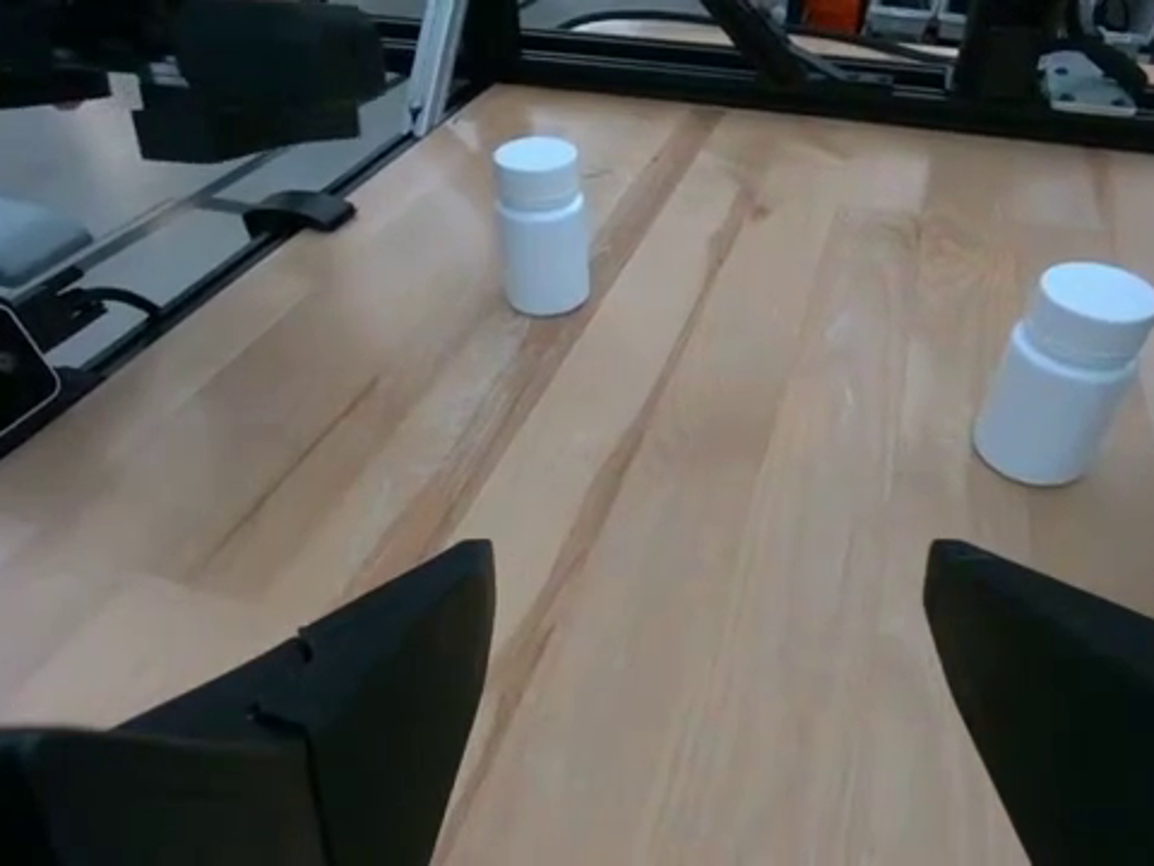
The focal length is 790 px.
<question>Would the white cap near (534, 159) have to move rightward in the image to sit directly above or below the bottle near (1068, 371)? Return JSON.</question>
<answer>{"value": "yes"}</answer>
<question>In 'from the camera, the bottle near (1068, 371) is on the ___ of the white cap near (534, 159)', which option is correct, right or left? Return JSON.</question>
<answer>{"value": "right"}</answer>
